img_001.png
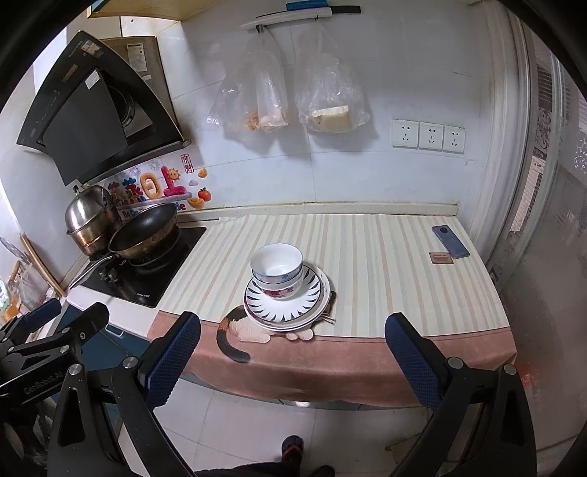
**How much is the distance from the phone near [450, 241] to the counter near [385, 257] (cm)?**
24.7 cm

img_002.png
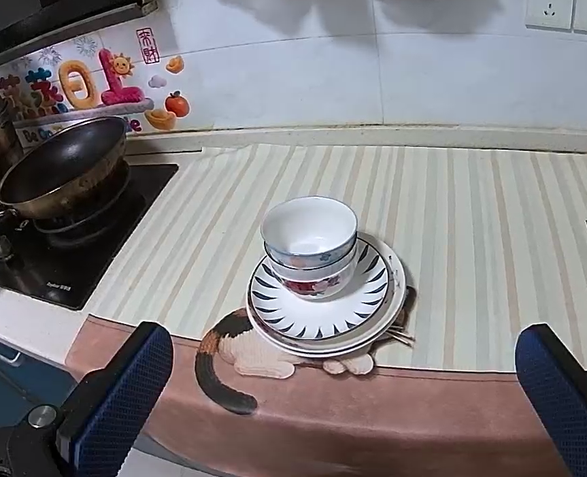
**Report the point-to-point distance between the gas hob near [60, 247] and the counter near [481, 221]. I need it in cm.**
79.8 cm

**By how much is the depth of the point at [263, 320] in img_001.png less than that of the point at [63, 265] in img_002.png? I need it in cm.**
26.2 cm

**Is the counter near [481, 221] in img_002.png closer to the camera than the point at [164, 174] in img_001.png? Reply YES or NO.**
YES

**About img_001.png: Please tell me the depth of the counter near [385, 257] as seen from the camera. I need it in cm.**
61.5 cm

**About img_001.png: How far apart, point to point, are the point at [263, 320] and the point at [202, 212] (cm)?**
63.8 cm

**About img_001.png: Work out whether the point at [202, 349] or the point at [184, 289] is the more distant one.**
The point at [184, 289]

